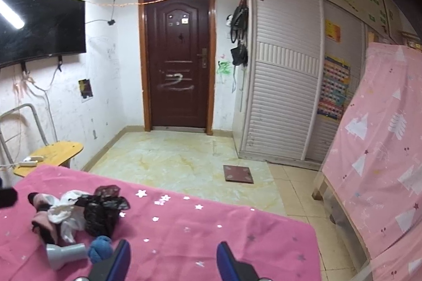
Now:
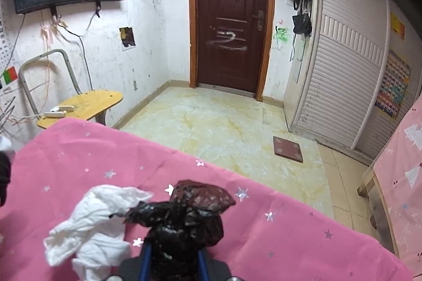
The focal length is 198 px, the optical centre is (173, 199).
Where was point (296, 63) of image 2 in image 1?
[238, 93]
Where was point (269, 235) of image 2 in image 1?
[155, 210]
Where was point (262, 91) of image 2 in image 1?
[212, 125]
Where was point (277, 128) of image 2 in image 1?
[227, 157]
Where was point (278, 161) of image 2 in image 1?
[229, 186]
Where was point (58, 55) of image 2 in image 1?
[27, 108]
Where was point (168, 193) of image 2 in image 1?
hidden
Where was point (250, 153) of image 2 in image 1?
[202, 184]
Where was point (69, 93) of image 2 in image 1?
[38, 144]
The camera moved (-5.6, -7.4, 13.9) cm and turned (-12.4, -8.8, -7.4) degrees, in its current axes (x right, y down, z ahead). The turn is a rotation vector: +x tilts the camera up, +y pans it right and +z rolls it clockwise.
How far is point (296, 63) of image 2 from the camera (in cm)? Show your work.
Match in image 1: (238, 93)
Lens distortion: too large to triangulate
Depth ≈ 126.3 cm
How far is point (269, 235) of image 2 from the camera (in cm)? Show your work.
Match in image 1: (155, 210)
Lens distortion: too large to triangulate
Depth ≈ 14.1 cm
